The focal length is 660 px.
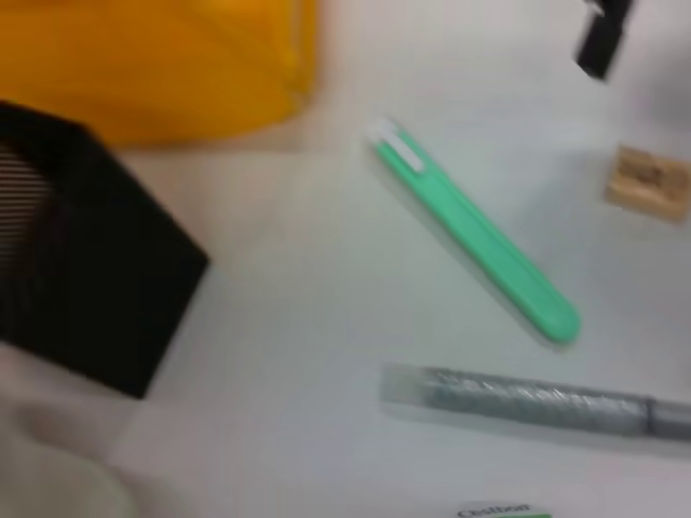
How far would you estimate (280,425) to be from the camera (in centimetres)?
27.1

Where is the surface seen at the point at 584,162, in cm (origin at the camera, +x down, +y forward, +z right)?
(-4.4, 29.1, 10.8)

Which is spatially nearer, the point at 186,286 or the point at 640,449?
the point at 640,449

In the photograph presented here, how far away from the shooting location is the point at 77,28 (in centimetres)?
24.4

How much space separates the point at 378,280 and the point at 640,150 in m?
0.12

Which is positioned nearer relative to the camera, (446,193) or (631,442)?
(631,442)

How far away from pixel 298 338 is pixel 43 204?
0.12m

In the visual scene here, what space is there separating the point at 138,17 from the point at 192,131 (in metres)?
0.09

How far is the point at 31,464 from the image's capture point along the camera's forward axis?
0.22m

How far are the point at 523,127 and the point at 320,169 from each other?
9.5 centimetres

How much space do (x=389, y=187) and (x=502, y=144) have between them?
5.5cm

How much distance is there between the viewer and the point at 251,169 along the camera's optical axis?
0.32 meters

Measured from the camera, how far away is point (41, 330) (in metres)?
0.21

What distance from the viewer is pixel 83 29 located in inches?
9.65

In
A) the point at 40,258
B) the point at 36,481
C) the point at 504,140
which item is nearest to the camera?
the point at 40,258

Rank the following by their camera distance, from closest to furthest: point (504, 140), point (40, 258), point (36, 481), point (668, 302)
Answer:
point (40, 258)
point (36, 481)
point (668, 302)
point (504, 140)

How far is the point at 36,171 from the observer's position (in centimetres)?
21.9

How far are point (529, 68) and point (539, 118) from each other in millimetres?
28

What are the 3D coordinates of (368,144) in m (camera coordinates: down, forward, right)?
(-0.056, 0.314, 0.014)

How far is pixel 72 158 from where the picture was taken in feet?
0.67

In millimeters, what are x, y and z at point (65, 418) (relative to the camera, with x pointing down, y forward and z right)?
(68, 288, -118)

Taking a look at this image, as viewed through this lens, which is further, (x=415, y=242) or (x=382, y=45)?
(x=382, y=45)

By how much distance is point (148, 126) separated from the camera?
0.32m
